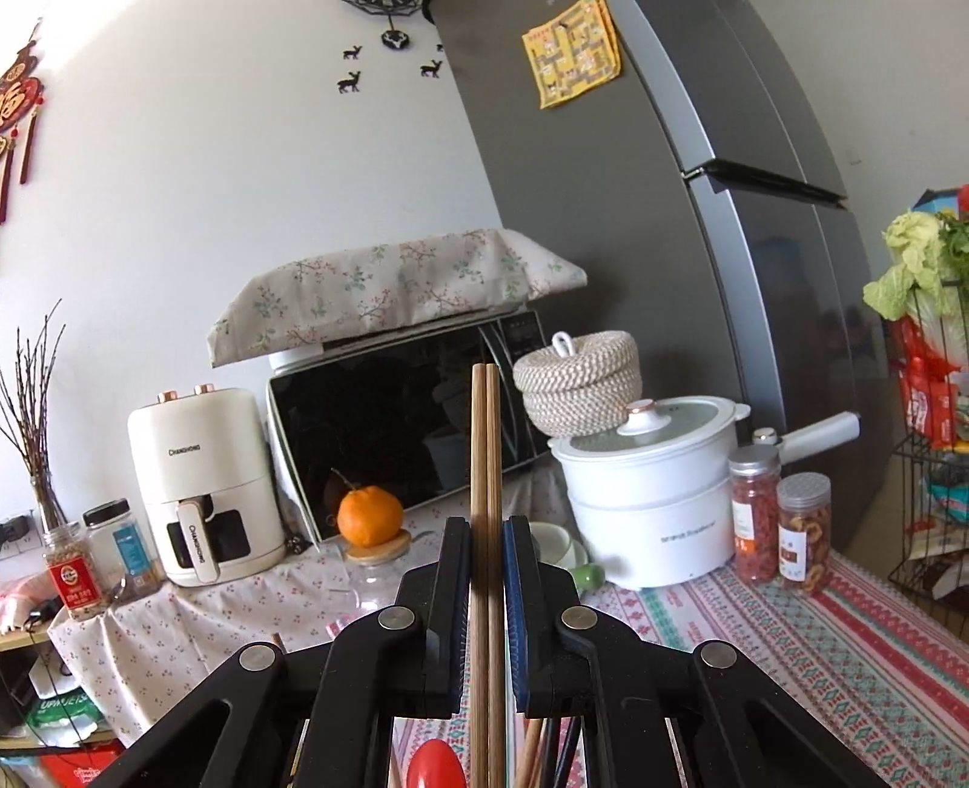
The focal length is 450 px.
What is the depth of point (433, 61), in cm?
104.1
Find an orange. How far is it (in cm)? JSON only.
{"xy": [368, 515], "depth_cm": 50.9}
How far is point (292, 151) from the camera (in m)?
0.882
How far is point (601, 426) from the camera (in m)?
0.550
